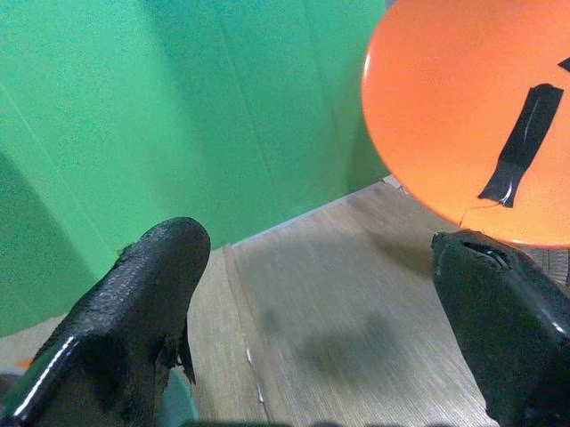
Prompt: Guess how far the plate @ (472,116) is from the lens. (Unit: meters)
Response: Roughly 0.244 meters.

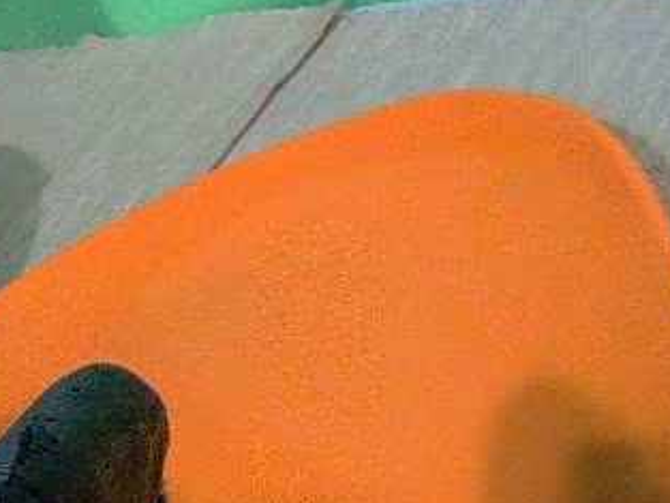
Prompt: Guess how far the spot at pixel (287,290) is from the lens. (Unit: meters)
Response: Roughly 0.219 meters.

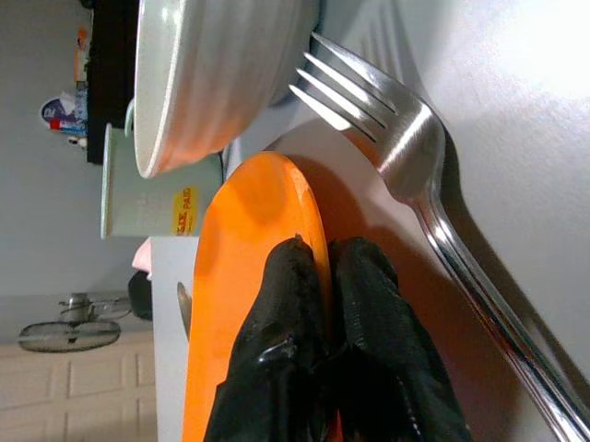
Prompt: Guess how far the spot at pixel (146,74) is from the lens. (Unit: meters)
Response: Roughly 0.230 meters.

